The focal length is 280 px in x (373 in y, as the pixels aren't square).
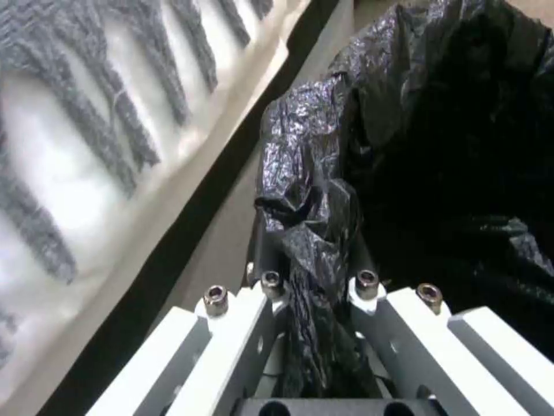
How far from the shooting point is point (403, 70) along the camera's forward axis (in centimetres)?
12.8

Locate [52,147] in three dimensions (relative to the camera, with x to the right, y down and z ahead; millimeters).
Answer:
(-146, -31, 181)

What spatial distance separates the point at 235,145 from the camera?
389 mm

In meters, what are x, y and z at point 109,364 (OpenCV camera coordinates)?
(-0.170, 0.116, 0.282)

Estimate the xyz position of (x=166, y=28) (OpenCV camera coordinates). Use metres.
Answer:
(-0.099, -0.121, 0.248)

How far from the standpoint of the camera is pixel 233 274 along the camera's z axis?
46.3 centimetres

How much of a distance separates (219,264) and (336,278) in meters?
0.350

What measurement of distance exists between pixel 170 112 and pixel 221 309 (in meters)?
0.201

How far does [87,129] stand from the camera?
198 mm

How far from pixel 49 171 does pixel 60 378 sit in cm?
13.0

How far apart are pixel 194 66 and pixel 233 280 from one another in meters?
0.275

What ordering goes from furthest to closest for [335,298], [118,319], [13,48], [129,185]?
1. [118,319]
2. [129,185]
3. [13,48]
4. [335,298]

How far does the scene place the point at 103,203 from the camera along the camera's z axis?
208mm

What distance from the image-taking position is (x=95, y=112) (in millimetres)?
200

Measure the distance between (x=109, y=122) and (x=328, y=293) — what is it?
196 mm

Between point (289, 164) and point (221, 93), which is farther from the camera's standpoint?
point (221, 93)

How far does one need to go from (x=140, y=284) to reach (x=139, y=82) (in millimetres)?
149

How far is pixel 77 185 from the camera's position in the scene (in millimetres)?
192

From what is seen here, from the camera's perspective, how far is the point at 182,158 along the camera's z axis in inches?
10.51

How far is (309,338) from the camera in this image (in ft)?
0.304

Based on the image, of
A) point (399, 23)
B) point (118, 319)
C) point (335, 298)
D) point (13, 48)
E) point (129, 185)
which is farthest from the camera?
point (118, 319)

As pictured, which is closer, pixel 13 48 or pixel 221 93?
pixel 13 48

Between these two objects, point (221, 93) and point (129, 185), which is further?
point (221, 93)
